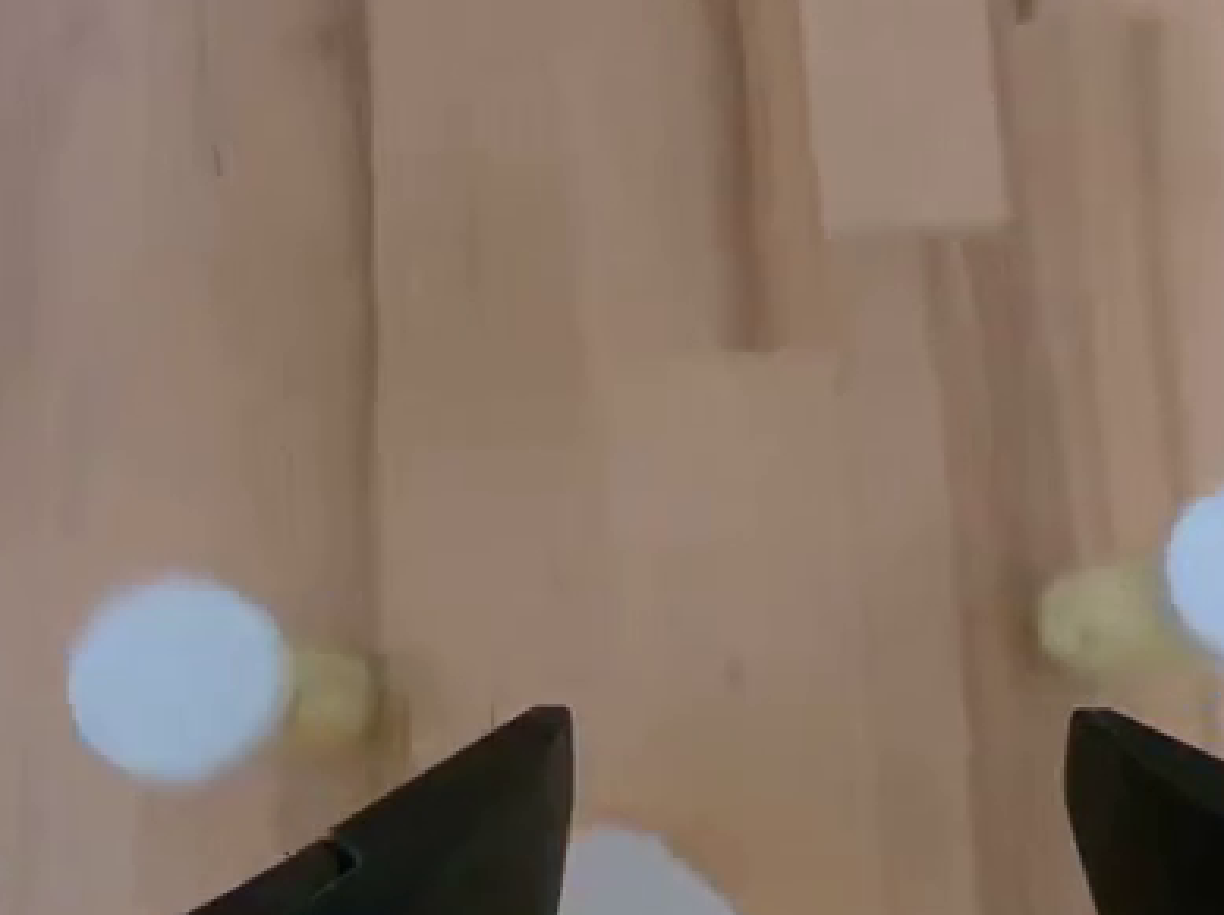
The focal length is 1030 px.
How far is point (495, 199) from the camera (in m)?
0.214
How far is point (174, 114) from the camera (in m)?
0.212
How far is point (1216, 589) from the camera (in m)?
0.147
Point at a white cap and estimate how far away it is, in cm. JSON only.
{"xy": [180, 655], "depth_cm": 13.3}
